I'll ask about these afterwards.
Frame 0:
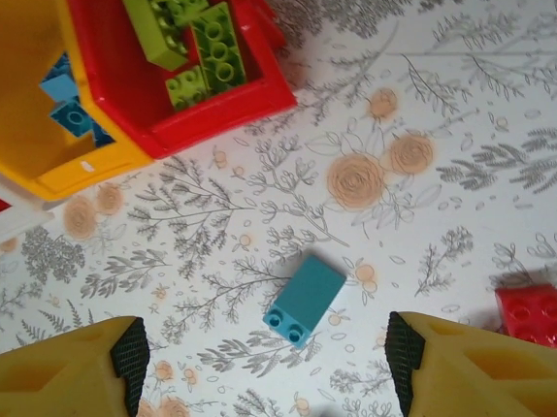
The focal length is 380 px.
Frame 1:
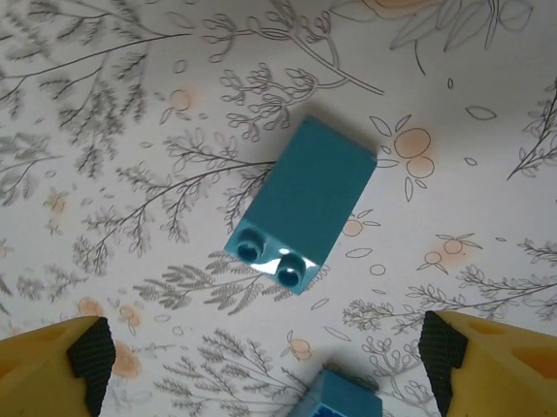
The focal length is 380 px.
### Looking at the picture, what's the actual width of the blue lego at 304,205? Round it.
Width-wise, the blue lego at 304,205 comes in at 3 cm.

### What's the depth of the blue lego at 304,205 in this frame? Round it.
The distance from the camera to the blue lego at 304,205 is 13 cm.

